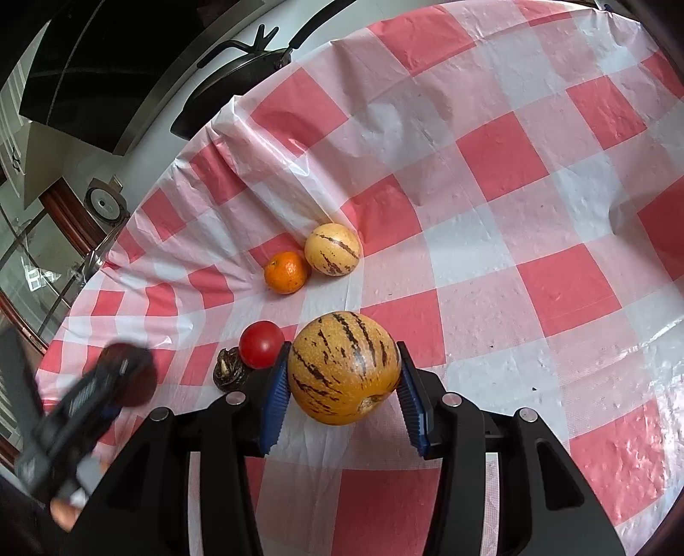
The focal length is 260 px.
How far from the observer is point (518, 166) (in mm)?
150

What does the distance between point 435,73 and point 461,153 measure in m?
0.06

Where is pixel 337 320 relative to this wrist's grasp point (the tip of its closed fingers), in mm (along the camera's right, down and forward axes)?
(-4, -22, -22)

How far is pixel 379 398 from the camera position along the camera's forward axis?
9.2 cm

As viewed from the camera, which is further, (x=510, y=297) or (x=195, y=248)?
(x=195, y=248)

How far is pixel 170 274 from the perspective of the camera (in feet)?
1.01

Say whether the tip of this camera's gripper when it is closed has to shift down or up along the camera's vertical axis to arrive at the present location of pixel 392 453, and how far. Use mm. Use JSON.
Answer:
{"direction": "down", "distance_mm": 48}

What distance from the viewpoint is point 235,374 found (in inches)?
7.36

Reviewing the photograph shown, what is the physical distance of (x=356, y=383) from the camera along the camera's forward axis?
0.287 ft

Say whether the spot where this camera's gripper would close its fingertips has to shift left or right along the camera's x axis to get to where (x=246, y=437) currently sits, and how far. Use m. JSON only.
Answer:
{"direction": "left", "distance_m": 0.028}

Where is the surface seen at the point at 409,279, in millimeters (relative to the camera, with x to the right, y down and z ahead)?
(47, -3, 187)

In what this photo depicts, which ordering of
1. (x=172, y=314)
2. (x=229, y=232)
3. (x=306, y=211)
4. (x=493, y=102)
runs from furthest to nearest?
(x=172, y=314)
(x=229, y=232)
(x=306, y=211)
(x=493, y=102)

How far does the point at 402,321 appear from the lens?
166 mm

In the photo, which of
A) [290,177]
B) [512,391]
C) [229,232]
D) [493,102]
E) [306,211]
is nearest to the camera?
[512,391]

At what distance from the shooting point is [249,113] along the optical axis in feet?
0.53

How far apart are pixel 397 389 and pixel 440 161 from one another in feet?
0.54

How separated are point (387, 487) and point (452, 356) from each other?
77 millimetres

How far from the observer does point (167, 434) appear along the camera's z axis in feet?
0.17

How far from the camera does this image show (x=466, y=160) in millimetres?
168

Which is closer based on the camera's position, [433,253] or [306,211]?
[433,253]

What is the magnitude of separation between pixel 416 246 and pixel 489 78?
14.8cm

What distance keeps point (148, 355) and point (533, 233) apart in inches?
12.44

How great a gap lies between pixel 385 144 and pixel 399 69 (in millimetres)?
61

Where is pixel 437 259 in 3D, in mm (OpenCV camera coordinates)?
(69, -18, 185)

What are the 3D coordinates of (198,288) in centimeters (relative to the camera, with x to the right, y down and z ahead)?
(-19.3, 0.6, 31.1)

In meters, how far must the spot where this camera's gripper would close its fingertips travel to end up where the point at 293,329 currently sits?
0.10

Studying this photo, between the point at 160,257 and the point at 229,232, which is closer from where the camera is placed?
the point at 229,232
